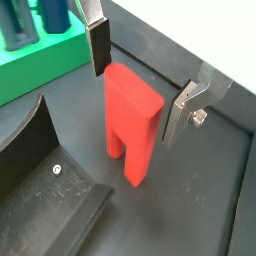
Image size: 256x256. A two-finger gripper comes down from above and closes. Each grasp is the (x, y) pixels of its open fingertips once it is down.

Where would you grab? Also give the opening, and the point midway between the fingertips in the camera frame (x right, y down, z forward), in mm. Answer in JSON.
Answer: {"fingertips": [[99, 97], [161, 140]], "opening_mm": 76, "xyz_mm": [4, -8, 163]}

